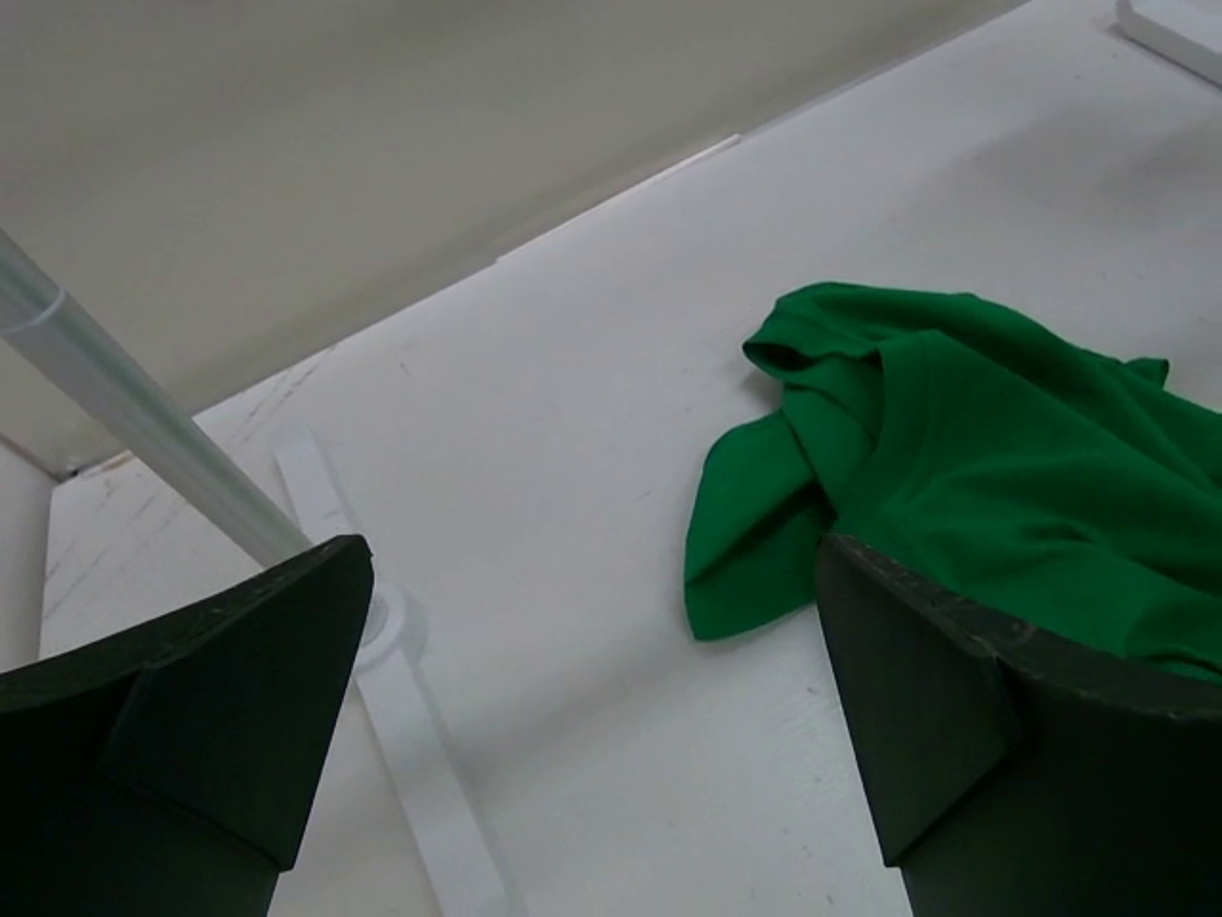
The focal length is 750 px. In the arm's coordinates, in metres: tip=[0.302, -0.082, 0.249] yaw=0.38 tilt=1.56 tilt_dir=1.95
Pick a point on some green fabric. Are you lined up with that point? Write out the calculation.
Green fabric: at (1028, 469)
Where the gripper would land if lowered vertically: (732, 829)
Error right in the image ≈ 0.151 m
Error up in the image ≈ 0.122 m
Image right, in the arm's axes = (cos(yaw), sin(yaw)) = (cos(0.38), sin(0.38)) = (0.929, 0.371)
Image up, in the arm's axes = (-sin(yaw), cos(yaw)) = (-0.371, 0.929)
Move = error right × image right + error up × image up = 0.151 × (0.929, 0.371) + 0.122 × (-0.371, 0.929) = (0.095, 0.169) m
New position = tip + move = (0.302, -0.082) + (0.095, 0.169) = (0.397, 0.087) m
Length of the move = √(0.095² + 0.169²) = 0.194 m
Lined up (within 0.02 m)? 0.194 ≥ 0.02, so no
